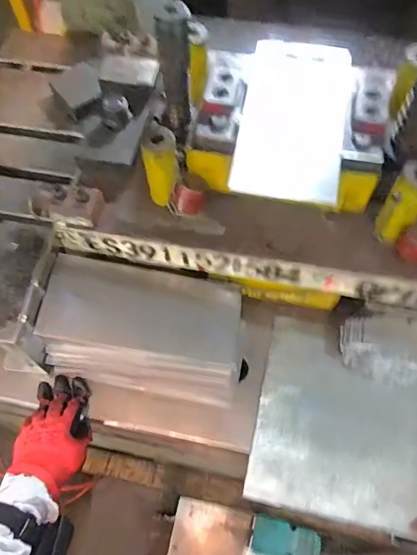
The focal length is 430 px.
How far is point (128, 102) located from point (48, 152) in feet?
1.22

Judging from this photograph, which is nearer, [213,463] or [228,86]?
[228,86]

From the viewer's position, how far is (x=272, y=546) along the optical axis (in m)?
1.11

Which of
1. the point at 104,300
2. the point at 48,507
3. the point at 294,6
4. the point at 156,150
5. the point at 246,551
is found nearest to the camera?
the point at 48,507

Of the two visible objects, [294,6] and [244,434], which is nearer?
[244,434]

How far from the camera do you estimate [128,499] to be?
1274 millimetres

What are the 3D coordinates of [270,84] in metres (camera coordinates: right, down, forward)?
(0.084, -0.260, 0.618)

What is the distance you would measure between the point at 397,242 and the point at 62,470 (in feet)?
1.61

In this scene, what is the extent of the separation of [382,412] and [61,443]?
16.74 inches

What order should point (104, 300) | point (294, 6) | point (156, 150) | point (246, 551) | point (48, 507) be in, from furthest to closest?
point (294, 6), point (246, 551), point (104, 300), point (156, 150), point (48, 507)

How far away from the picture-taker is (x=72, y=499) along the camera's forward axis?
1.30 m

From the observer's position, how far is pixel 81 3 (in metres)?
0.96

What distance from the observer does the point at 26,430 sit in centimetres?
52.4

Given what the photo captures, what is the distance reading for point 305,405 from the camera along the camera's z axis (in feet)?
1.94

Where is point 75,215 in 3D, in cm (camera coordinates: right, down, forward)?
(-17.1, -7.7, 56.2)

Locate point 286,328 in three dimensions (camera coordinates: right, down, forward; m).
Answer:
(0.116, 0.078, 0.642)

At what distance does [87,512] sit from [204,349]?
3.189 feet

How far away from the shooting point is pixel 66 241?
1.967 feet

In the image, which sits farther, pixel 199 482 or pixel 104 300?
pixel 199 482

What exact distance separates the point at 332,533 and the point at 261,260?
961 mm

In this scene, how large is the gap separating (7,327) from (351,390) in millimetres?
463

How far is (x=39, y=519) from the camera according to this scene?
0.43 metres

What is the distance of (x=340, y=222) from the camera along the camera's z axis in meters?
0.59
